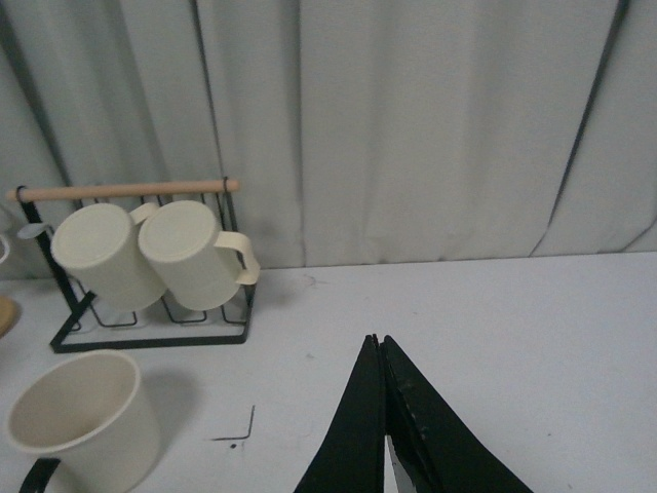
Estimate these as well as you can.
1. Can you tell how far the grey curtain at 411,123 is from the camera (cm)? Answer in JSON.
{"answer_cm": 46.8}
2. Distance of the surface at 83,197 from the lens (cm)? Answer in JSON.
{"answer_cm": 42.7}
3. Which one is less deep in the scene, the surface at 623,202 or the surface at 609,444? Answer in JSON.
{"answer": "surface at 609,444"}
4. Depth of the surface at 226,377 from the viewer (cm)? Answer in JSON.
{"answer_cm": 43.7}
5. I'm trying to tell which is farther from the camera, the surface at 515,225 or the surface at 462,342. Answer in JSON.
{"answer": "surface at 515,225"}
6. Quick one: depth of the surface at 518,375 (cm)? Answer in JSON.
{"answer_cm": 43.3}
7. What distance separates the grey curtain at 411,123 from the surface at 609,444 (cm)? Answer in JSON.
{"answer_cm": 37.2}
